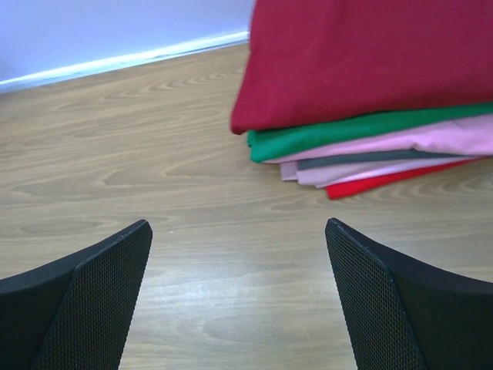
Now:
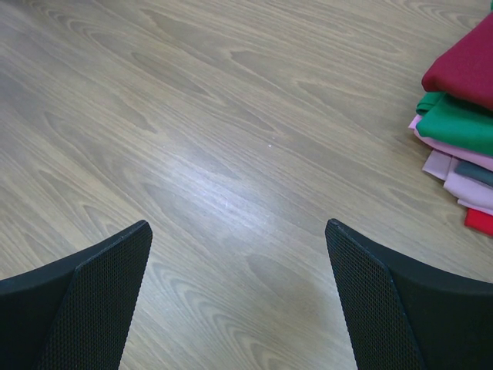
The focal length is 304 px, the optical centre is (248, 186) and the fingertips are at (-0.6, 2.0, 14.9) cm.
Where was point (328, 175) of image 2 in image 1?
[224, 225]
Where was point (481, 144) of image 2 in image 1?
[291, 148]
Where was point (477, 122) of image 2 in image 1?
[280, 136]
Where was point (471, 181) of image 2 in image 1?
[311, 170]
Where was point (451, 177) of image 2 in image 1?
[299, 175]
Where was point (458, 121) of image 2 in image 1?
[270, 142]
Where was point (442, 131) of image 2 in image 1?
[265, 154]
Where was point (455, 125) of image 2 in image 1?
[270, 145]
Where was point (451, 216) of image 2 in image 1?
[319, 199]
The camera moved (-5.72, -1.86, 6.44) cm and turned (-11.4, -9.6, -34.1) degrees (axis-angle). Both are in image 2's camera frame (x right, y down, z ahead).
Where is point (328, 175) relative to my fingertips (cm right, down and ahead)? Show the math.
Same point in image 1: (224, 225)
Lens distortion: small
Without the rotation = (224, 225) rotated by (11.4, 9.6, 34.1) degrees = (272, 162)
Disparity in x = 272 - 328 = -56 px
Pixels from centre = 272 - 248 = 24 px
Depth = (focal length · move right - pixels from centre · move ahead) / disparity = (304 · (-5.72) - 24 · 6.44) / (-56) = (-1738.88 - 154.56) / (-56) = -1893.44 / (-56) = 33.8 cm
Right of the camera = (x - centre x) · depth / focal length = (328 - 248) · 33.8 / 304 = 8.9 cm
Down from the camera = (y - centre y) · depth / focal length = (175 - 186) · 33.8 / 304 = -1.2 cm
From the fingertips = (right, down, depth) - fingertips = (8.9, -1.2, 33.8) - (-0.6, 2.0, 14.9) = (9.5, -3.2, 18.9) cm
Between the fingers? no
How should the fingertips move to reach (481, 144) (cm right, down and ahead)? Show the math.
Same point in image 1: (291, 148)
Lens distortion: small
Without the rotation = (291, 148) rotated by (11.4, 9.6, 34.1) degrees = (378, 134)
Disparity in x = 378 - 481 = -103 px
Pixels from centre = 378 - 248 = 130 px
Depth = (focal length · move right - pixels from centre · move ahead) / disparity = (304 · (-5.72) - 130 · 6.44) / (-103) = (-1738.88 - 837.2) / (-103) = -2576.08 / (-103) = 25.0 cm
Right of the camera ≈ 19.5 cm
Down from the camera ≈ -3.5 cm
From the fingertips = (right, down, depth) - fingertips = (19.5, -3.5, 25.0) - (-0.6, 2.0, 14.9) = (20.1, -5.5, 10.1) cm
Between the fingers? no
